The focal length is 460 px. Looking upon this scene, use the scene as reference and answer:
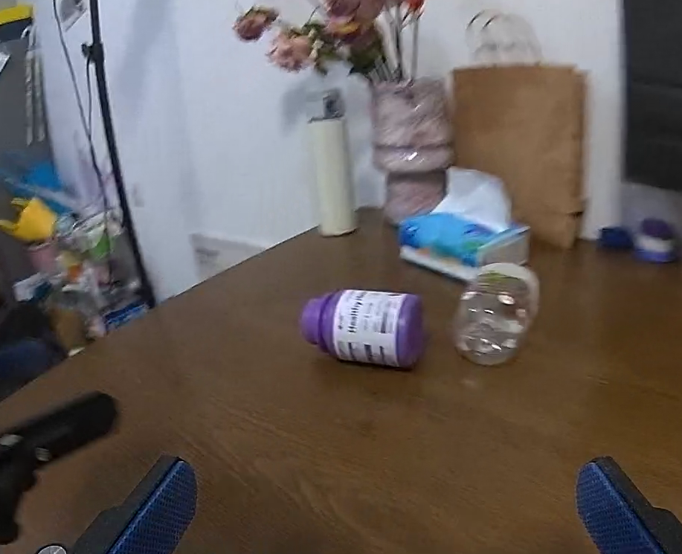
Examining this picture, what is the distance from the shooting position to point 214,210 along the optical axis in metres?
1.315

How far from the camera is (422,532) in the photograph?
0.239 meters

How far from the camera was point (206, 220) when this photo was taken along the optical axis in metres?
1.370

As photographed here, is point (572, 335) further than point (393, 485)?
Yes

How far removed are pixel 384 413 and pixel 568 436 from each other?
0.144 meters

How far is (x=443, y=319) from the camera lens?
463mm

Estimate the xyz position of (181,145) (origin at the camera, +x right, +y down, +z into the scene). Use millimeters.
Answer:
(-494, -409, 1308)

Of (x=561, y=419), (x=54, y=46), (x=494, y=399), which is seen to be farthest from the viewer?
(x=54, y=46)

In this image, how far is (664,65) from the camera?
1.267 ft

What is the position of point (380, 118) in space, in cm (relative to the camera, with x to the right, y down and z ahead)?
(5.7, -24.9, 68.6)

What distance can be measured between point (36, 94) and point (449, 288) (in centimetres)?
268.9

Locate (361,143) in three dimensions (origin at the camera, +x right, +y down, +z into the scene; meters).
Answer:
(0.037, -0.264, 0.878)

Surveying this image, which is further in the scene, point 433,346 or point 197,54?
point 197,54

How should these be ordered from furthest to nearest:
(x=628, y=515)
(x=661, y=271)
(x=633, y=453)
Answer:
1. (x=661, y=271)
2. (x=633, y=453)
3. (x=628, y=515)

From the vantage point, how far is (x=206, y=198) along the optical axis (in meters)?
1.324

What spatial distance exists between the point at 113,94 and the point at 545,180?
1578mm

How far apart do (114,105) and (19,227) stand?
3.466 ft

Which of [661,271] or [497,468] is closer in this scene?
[497,468]

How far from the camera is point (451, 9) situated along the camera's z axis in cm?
64.3

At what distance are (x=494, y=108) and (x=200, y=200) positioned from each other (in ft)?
3.222

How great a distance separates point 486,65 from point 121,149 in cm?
146.5

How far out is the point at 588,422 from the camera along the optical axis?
11.68 inches

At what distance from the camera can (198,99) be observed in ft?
3.834
